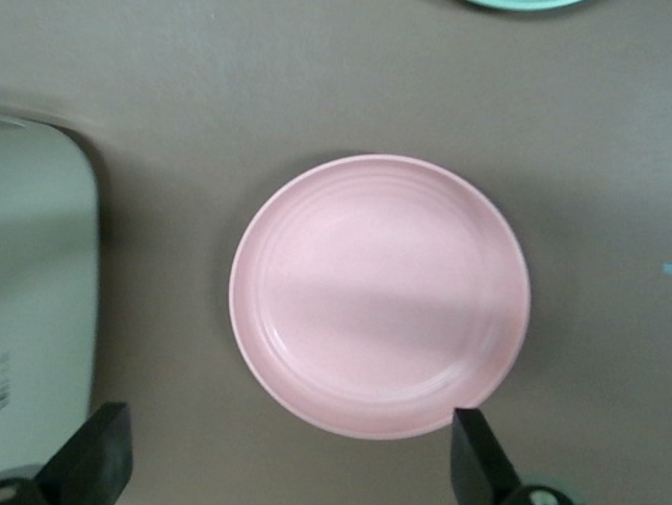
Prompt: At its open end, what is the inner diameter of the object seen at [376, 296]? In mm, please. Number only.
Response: 192

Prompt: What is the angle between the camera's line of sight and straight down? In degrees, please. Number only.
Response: 15

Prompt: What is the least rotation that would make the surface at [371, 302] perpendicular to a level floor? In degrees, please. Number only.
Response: 89

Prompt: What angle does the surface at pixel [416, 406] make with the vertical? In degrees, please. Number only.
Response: 67

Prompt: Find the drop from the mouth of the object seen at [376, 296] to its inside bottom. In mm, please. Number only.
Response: 15

